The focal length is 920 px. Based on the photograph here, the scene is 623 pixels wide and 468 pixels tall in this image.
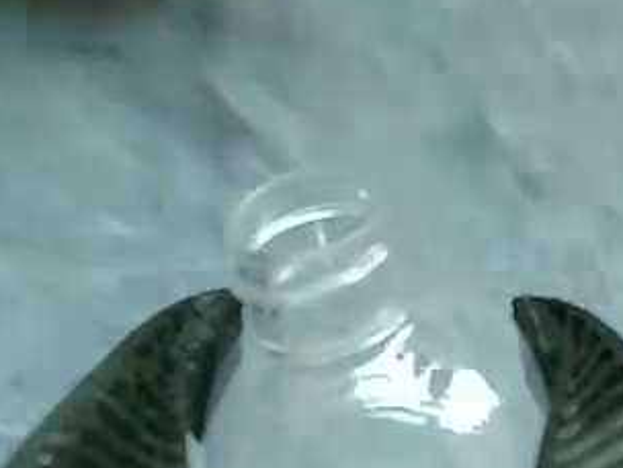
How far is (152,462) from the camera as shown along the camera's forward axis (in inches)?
3.79

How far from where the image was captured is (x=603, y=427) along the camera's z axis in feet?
0.31

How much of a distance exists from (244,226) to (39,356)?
0.06 meters

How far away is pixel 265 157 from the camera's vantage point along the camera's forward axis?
0.735ft

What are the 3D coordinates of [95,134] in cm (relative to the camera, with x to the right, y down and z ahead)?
(-5.1, -2.4, 22.3)

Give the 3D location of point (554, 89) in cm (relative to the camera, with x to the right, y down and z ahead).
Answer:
(6.0, -3.6, 22.4)

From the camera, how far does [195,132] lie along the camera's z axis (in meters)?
0.22

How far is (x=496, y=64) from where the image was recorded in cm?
22.3

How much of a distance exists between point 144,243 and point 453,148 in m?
0.08

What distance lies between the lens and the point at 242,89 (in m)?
0.22

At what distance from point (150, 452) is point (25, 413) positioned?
14.2cm

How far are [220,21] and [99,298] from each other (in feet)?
0.23

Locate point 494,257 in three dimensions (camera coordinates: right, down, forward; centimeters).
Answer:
(4.5, 0.6, 22.7)

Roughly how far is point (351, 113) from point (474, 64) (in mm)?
33

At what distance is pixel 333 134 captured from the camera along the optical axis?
0.734ft

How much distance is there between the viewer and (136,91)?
22.2 centimetres

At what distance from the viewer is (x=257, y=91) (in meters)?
0.22

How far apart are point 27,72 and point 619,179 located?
0.14m
